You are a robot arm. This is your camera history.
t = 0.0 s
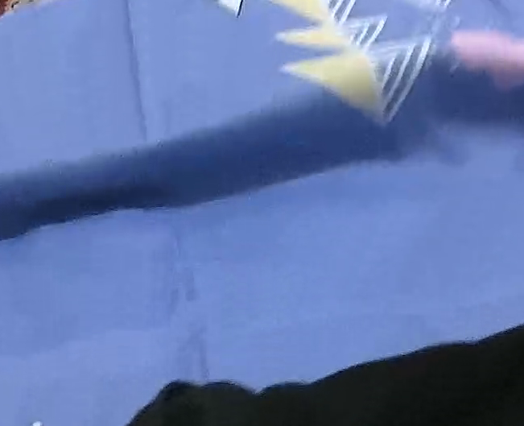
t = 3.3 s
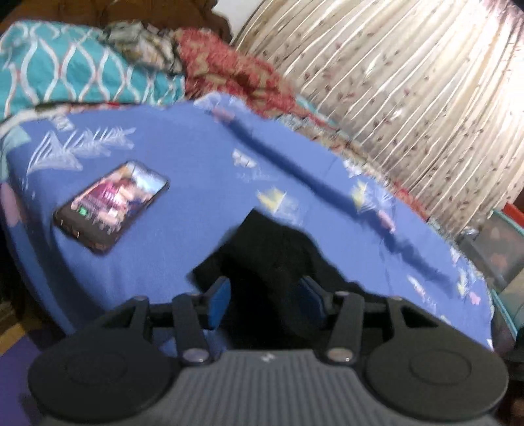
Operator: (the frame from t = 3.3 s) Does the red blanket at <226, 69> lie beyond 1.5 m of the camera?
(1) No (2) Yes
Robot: (1) No
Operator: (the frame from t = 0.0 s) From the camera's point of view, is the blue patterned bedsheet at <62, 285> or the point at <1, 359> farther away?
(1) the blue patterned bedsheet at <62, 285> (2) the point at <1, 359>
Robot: (1) the blue patterned bedsheet at <62, 285>
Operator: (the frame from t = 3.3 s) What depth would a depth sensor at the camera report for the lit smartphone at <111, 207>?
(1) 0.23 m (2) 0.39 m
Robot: (1) 0.23 m
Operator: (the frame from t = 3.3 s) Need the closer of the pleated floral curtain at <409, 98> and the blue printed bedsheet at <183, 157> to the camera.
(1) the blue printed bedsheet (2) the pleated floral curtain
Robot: (1) the blue printed bedsheet
